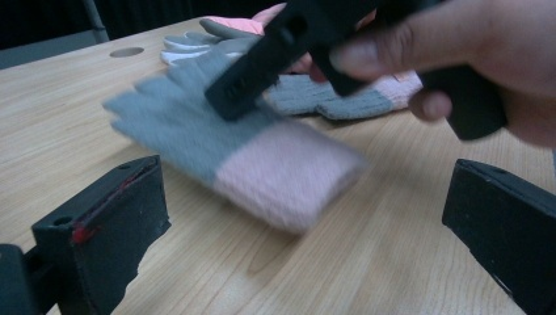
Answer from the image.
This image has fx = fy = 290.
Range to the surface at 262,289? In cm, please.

Roughly 13.3 cm from the viewpoint.

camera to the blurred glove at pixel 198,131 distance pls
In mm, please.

Estimated at 161 mm.

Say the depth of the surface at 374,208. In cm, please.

Close to 17.1 cm.

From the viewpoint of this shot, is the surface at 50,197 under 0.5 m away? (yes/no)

yes

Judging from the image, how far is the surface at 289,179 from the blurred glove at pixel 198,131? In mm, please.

It comes to 59 mm.

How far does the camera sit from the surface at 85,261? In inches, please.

Around 2.4 in.

